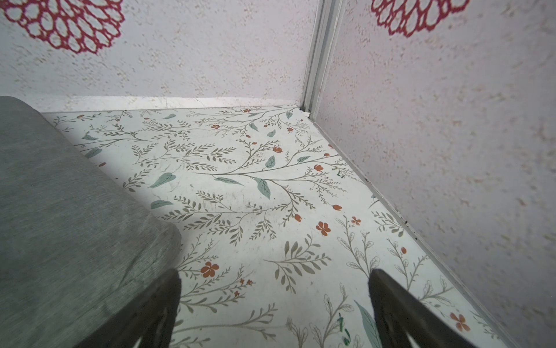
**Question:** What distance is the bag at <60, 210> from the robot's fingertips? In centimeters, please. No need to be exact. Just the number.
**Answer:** 20

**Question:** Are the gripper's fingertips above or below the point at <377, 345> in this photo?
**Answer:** above

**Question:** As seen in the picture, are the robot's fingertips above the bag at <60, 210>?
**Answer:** no

